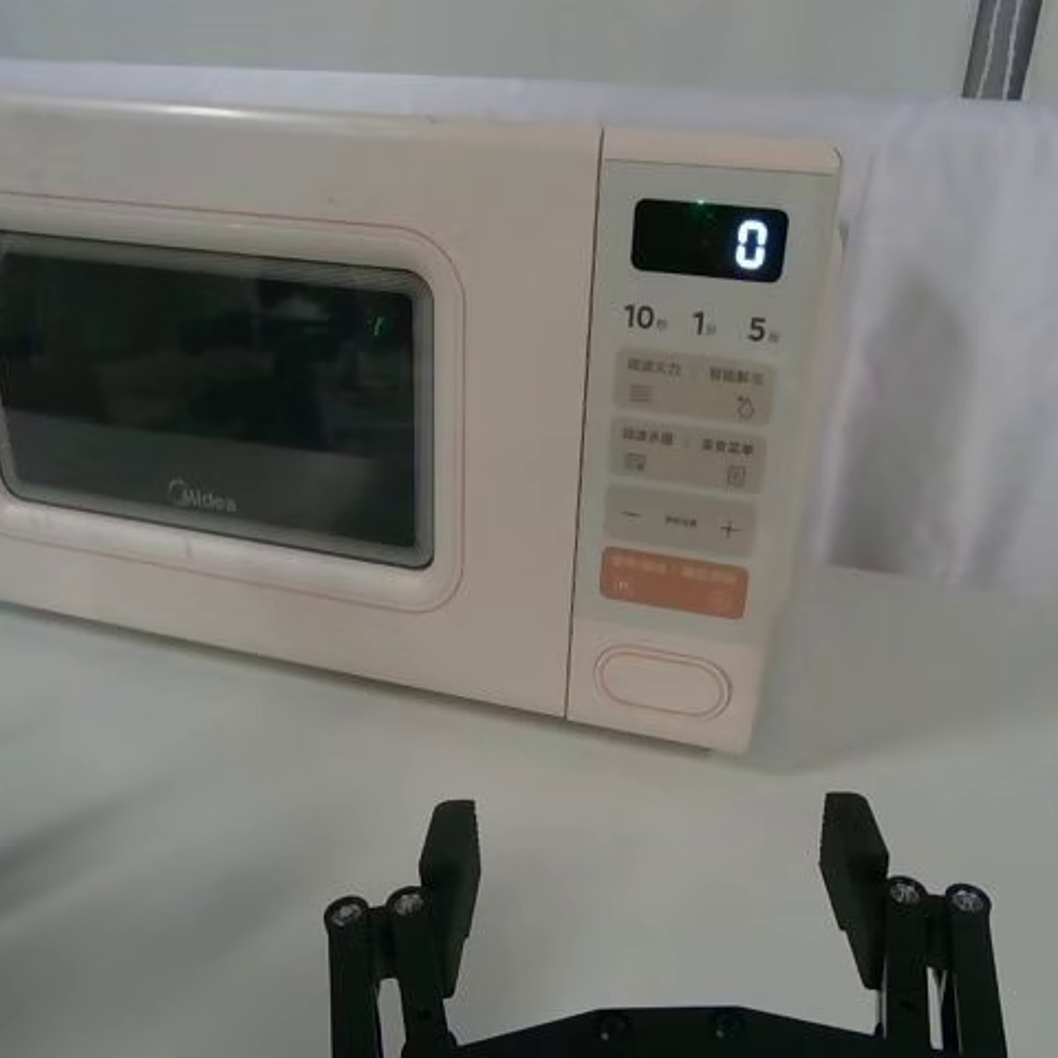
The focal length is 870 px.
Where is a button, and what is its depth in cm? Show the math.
Pixel: (642, 677)
Endpoints: (595, 670), (730, 692)
Size in the image = sqrt((730 - 595)**2 + (692 - 670)**2) = 137 px
Actual size ~ 5.7 cm
Distance from the camera = focal length * actual size / size in the image = 870 * 5.7 / 137 = 36.2 cm
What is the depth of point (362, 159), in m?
0.316
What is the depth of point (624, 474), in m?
0.336
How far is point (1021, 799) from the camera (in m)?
0.381
